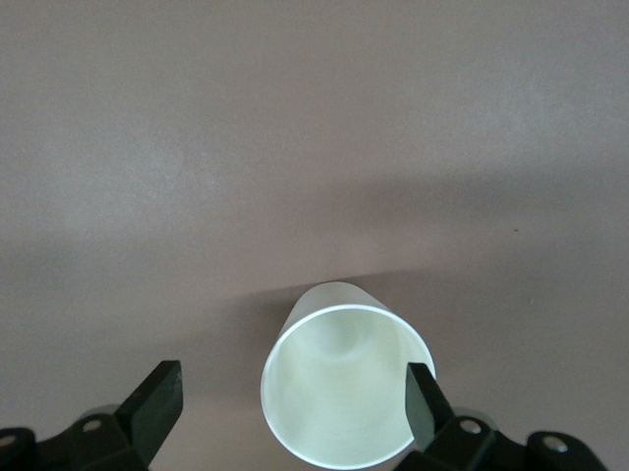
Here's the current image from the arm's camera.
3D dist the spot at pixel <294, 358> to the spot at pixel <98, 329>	13 cm
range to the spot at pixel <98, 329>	24 cm
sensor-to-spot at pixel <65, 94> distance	22 cm
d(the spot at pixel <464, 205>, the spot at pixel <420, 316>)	8 cm
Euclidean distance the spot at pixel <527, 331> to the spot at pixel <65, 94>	32 cm
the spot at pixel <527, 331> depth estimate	25 cm
